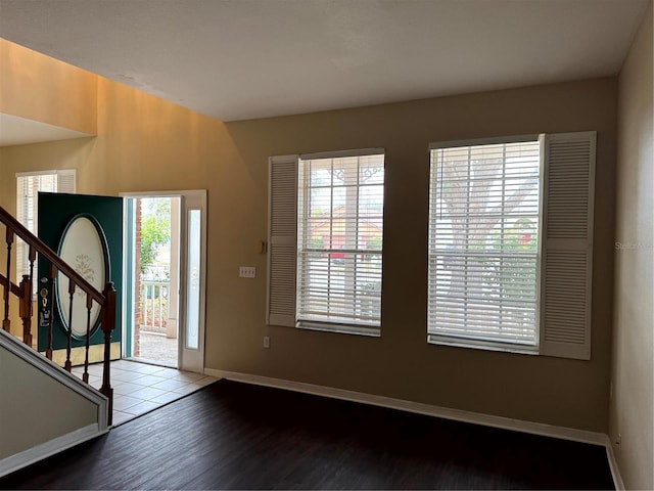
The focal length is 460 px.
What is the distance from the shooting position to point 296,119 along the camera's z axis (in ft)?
14.8

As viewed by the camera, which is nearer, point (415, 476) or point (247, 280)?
point (415, 476)

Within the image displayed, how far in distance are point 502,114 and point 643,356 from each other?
7.09 feet

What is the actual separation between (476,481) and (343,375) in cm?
165

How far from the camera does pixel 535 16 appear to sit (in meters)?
2.48

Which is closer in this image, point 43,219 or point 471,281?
point 471,281

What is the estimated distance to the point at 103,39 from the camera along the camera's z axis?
112 inches

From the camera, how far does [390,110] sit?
409 centimetres

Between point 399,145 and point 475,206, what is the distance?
86 centimetres

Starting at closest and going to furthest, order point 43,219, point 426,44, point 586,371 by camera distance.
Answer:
point 426,44 → point 586,371 → point 43,219

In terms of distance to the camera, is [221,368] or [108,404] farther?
[221,368]

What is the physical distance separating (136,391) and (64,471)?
1.58 m

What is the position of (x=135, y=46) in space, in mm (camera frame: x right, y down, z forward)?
(-1235, -1281, 2943)

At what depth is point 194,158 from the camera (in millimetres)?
5020

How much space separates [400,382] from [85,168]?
4.59 metres

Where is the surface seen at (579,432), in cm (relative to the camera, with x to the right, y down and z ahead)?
(191, 141, 344)

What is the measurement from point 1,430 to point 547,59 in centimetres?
418

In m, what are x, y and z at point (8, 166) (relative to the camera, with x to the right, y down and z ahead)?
(-4.49, -1.12, 6.45)

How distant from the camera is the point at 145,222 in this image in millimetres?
7477

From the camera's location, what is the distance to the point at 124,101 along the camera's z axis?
5.43m

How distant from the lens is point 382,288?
4.13m

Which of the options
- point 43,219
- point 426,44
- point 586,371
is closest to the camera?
point 426,44

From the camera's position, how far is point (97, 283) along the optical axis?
5.39 m
